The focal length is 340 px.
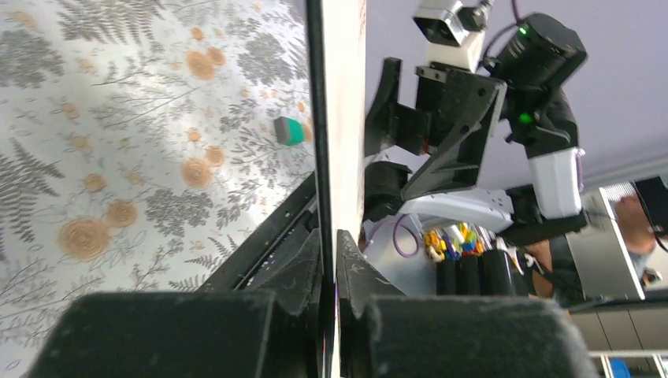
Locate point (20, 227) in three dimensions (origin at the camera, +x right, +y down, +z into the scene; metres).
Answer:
(-0.262, 0.029, 0.279)

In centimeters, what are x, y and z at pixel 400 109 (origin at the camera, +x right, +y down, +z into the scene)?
(7.3, -9.3, 38.0)

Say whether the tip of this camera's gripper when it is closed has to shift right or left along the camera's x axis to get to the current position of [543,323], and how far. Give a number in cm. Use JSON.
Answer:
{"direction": "right", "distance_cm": 2.2}

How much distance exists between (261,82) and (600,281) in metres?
1.054

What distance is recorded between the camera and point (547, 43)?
0.313 m

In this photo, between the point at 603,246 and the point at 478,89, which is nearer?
the point at 478,89

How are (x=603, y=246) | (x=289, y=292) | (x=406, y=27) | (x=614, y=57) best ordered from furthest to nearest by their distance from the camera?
(x=603, y=246)
(x=406, y=27)
(x=614, y=57)
(x=289, y=292)

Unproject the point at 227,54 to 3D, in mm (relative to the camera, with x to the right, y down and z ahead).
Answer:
(-174, -222, 541)

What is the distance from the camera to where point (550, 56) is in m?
0.321

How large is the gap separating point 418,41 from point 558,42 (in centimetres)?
46.3

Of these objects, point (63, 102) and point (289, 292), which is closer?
point (289, 292)

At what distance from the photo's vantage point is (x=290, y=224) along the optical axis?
54.9 centimetres

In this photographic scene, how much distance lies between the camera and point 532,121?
0.382 metres

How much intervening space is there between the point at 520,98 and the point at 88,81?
47.5 cm

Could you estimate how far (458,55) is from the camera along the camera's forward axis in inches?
12.76

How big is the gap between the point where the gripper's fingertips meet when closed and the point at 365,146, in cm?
23.7

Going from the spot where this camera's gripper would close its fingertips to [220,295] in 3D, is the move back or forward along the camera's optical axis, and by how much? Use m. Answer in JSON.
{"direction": "back", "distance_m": 0.115}

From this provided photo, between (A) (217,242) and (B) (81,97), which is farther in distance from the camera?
(A) (217,242)

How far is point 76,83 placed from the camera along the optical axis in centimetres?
35.1

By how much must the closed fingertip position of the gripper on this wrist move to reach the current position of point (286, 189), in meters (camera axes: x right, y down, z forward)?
(-0.079, -0.024, 0.407)

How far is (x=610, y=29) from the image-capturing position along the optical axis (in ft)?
1.915

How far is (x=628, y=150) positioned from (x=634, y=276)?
37.9 cm

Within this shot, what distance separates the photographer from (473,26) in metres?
0.301

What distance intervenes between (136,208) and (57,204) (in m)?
0.069

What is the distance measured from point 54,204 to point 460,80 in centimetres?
38.9

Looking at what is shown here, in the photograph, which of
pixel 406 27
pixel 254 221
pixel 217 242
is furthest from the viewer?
pixel 406 27

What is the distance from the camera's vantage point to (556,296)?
139.4 cm
